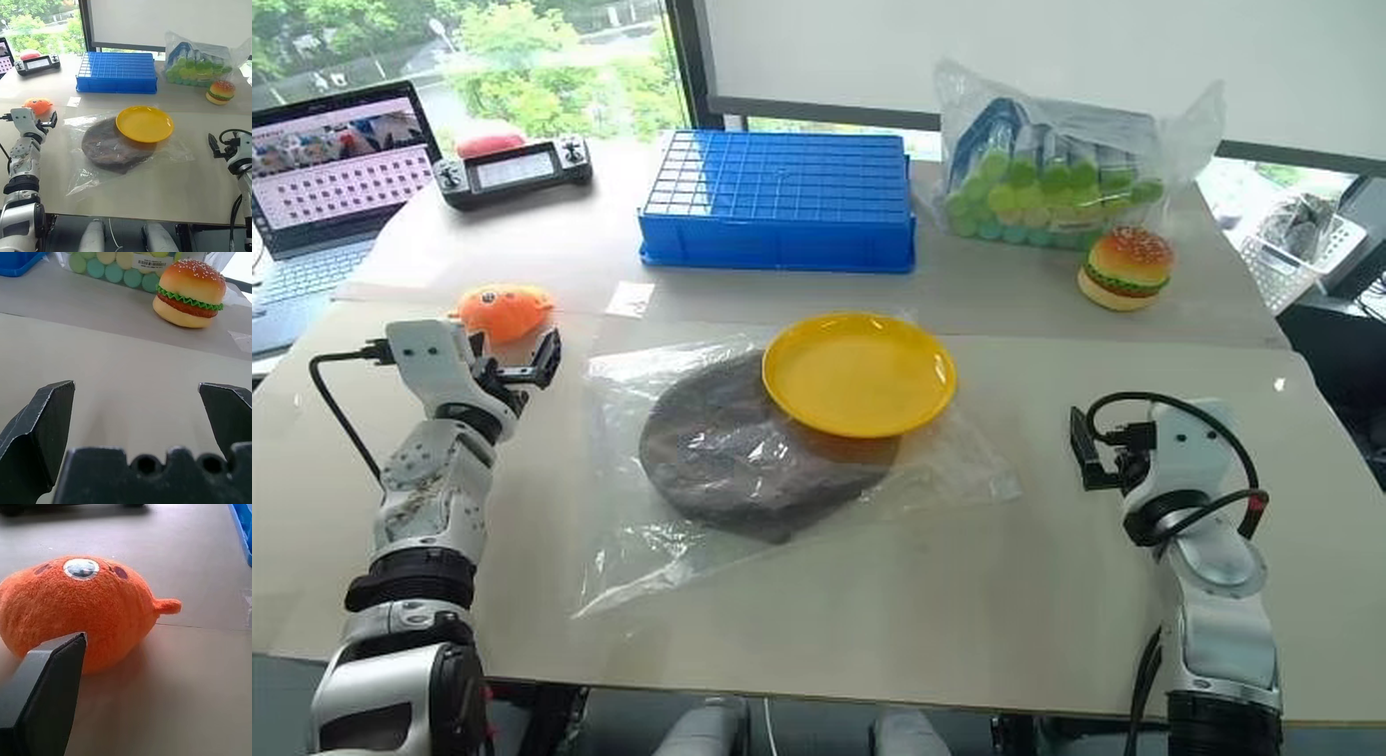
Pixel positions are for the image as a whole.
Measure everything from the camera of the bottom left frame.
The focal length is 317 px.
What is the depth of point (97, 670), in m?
0.17
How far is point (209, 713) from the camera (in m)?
0.16
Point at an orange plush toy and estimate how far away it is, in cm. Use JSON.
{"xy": [73, 608], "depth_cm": 15.1}
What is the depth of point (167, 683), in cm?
17.4
